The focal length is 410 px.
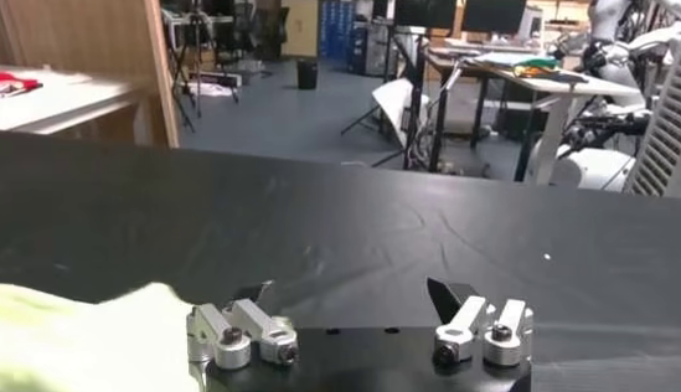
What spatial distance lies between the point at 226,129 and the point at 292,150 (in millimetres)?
757

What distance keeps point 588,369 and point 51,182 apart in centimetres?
59.8

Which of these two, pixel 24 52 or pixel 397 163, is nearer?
pixel 24 52

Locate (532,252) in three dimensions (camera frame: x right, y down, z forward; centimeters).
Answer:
(19.5, 5.7, 41.8)

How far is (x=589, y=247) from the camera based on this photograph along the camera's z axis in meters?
0.43

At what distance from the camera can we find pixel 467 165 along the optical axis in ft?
9.45

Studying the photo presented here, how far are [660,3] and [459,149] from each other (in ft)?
4.86

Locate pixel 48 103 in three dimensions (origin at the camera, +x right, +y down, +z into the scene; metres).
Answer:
(-0.652, -0.206, 0.891)

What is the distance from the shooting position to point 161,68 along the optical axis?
3.425 feet

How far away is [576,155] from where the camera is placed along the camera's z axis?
246.7 cm

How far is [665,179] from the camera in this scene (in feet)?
3.40

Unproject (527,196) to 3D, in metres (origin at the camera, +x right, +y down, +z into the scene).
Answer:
(0.245, 0.001, 0.538)

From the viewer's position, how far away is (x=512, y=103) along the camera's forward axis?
3.62 meters

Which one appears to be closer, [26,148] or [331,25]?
[26,148]

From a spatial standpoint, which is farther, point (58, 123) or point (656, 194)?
point (656, 194)

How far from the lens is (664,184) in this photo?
104.1 cm

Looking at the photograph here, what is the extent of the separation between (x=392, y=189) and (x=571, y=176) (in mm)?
2351

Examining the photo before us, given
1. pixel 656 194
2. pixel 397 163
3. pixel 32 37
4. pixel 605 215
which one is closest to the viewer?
pixel 605 215

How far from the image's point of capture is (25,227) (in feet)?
1.35

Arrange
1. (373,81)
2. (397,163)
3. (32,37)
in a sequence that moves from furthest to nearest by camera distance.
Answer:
(373,81)
(397,163)
(32,37)

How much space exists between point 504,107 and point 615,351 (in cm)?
365.7

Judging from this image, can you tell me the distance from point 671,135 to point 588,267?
0.92 meters

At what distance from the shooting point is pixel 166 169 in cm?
56.3
